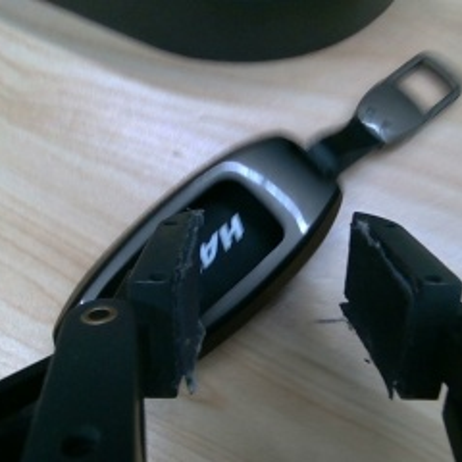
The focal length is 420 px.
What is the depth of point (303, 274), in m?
0.13
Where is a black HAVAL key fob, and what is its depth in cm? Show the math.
Position in the image: (266, 195)
Edge pixels: (221, 157), (314, 249)
Size in the image = √((314 − 221)² + (249 − 157)²) = 131 px
Physical size ≈ 3.7 cm
Distance from the camera = focal length × physical size / size in the image = 420 × 3.7 / 131 = 11.9 cm
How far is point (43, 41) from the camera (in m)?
0.15
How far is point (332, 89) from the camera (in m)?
0.15
